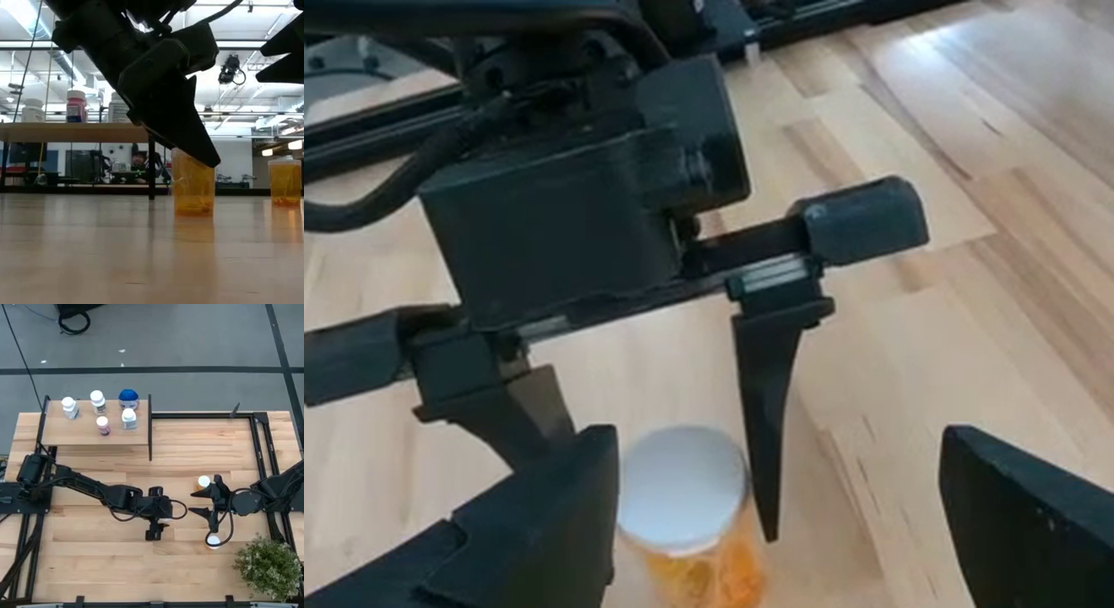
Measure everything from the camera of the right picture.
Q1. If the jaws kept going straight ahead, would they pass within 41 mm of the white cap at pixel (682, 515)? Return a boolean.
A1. false

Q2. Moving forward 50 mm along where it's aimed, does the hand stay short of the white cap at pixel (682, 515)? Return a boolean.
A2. true

